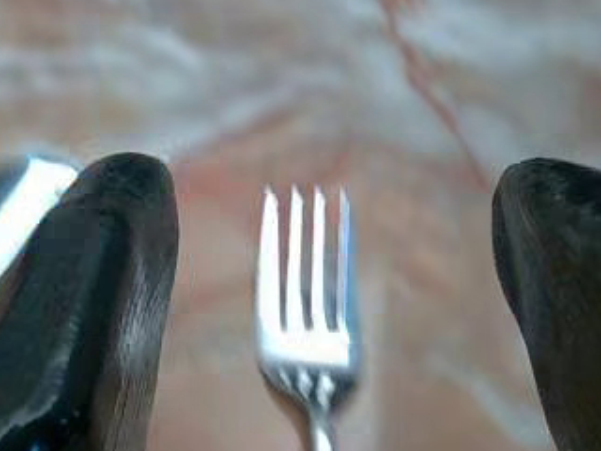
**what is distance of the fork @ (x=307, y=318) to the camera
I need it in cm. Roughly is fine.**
18 cm.

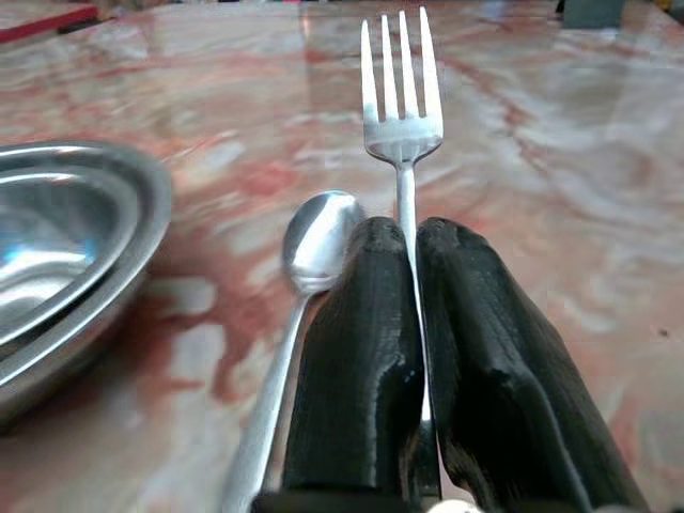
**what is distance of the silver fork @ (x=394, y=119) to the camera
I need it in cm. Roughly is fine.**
12 cm.

